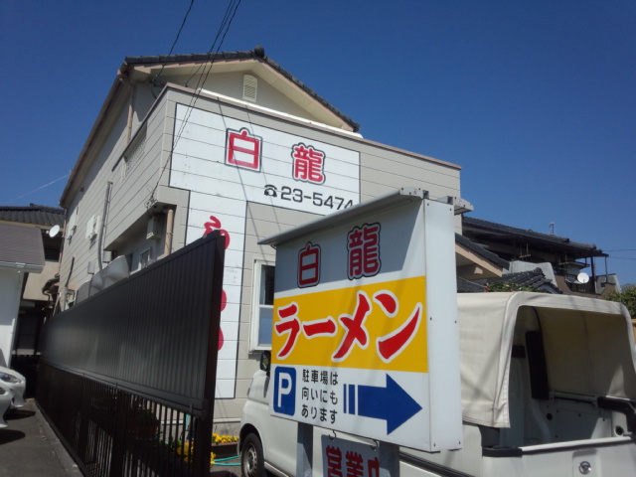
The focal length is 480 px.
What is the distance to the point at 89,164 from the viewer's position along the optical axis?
1720 centimetres

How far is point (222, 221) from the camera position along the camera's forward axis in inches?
329

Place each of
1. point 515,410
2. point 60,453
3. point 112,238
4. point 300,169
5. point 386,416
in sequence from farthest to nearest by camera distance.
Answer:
point 112,238, point 300,169, point 60,453, point 515,410, point 386,416

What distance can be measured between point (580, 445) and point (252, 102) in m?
10.7

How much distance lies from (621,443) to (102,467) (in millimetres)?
4975

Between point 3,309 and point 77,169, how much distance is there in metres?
6.99

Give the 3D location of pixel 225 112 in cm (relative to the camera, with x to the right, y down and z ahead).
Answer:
(-170, -230, 877)

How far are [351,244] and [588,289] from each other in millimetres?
23155

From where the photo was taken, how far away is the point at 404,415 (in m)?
2.31

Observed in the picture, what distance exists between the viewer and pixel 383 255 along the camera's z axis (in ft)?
8.50

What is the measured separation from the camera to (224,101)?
8727 millimetres

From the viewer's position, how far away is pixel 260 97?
12.6 meters

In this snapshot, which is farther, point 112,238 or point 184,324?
point 112,238

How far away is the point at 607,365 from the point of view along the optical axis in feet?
13.5

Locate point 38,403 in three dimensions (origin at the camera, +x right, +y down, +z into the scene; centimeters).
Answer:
(-735, 435, 1259)

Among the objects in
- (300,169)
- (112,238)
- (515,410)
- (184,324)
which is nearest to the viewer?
(184,324)

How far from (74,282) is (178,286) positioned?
14.3 meters

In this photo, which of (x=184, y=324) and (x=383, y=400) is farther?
(x=184, y=324)

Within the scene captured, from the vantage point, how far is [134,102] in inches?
455

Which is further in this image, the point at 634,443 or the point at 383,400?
the point at 634,443

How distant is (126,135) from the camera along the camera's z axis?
1179cm

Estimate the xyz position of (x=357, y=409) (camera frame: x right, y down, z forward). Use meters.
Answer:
(0.21, 0.93, 2.60)

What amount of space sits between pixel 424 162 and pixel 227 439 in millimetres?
7123
